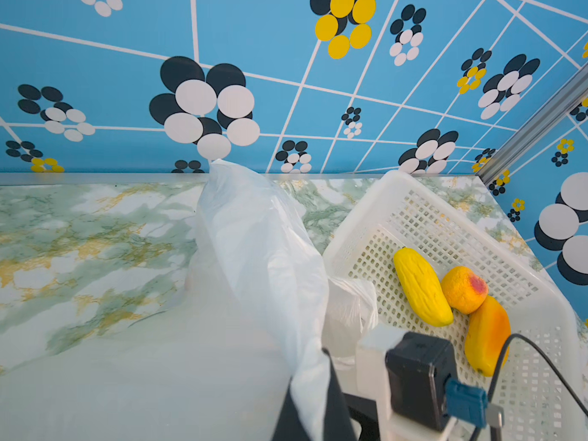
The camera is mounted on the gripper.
Which has more distance from the camera: the long yellow fruit at (414,269) or the white perforated basket at (400,216)? Format: JSON Answer: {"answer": "white perforated basket"}
What would you say the width of the long yellow fruit at (414,269) is? I need it in m. Format: JSON Answer: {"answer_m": 0.05}
